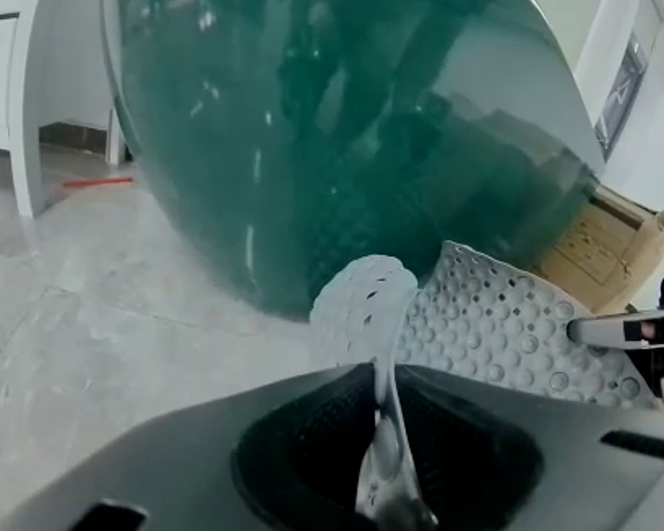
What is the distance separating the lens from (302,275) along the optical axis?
366mm

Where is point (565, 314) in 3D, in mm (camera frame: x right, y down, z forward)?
(242, 58, 188)

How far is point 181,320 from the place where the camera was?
37.4 cm

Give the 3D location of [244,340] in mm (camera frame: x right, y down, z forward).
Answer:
(-140, 118, 385)

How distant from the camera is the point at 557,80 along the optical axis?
182mm

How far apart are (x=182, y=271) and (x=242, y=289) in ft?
0.46

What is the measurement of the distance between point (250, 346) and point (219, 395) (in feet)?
0.29

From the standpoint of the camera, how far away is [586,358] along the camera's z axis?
15.8 centimetres

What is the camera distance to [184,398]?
285 mm

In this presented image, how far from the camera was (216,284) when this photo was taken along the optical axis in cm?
45.9

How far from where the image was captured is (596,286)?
471mm

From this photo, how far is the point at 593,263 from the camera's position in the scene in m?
0.48

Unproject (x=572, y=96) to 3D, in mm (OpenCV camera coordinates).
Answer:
(331, -241, 198)

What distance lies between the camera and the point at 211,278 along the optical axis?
46.8 cm
